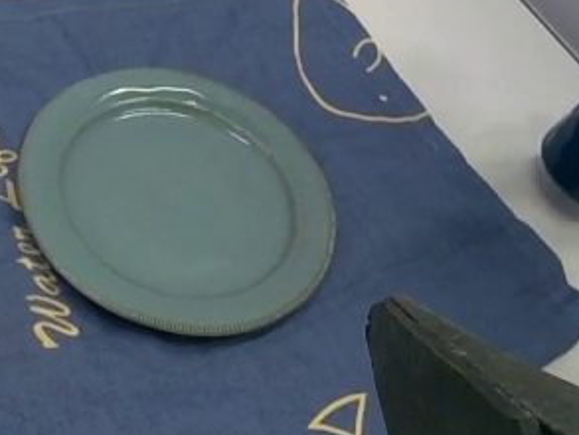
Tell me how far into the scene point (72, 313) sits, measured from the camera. 446 millimetres from the camera.
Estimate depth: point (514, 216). 645 millimetres.
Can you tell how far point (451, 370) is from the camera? Roughly 106 millimetres.
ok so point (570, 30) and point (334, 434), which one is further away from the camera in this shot Point (570, 30) is farther.
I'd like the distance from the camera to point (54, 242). Close to 458 millimetres.
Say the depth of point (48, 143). About 497 millimetres.
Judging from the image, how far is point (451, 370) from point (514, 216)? ~561 millimetres
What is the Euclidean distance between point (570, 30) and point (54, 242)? approx 670 millimetres
